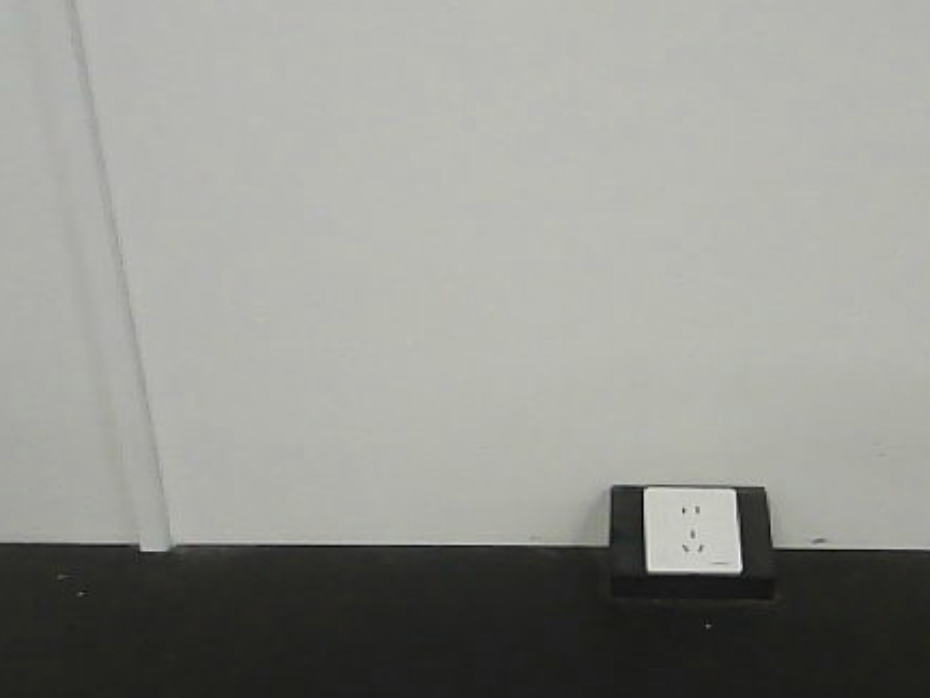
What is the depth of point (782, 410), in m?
0.964
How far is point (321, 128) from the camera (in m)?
0.868
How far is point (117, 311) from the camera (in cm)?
93.1
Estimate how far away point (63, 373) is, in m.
0.968
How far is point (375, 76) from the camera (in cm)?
85.2
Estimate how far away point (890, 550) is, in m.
1.020
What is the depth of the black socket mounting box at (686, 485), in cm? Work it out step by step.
Physical size ≈ 14.3 cm
Edge pixels: (610, 487), (763, 483)
Size in pixels = sqrt((763 - 610)^2 + (487 - 483)^2) = 153 px
Focal length ≈ 1060 px
Depth = focal length * physical size / size in pixels = 1060 * 14.3 / 153 = 99.1 cm
